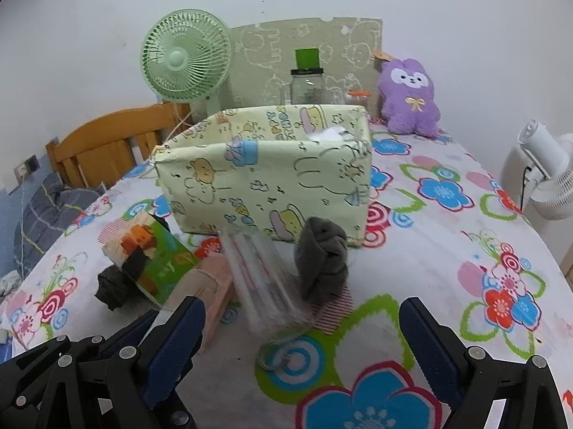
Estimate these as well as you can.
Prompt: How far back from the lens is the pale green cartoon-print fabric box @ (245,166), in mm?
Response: 191 mm

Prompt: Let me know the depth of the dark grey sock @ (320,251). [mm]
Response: 154 mm

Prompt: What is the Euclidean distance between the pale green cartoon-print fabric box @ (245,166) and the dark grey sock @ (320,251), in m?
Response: 0.092 m

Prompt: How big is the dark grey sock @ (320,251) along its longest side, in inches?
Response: 2.3 in

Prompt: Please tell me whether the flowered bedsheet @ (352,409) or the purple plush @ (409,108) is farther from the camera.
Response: The purple plush

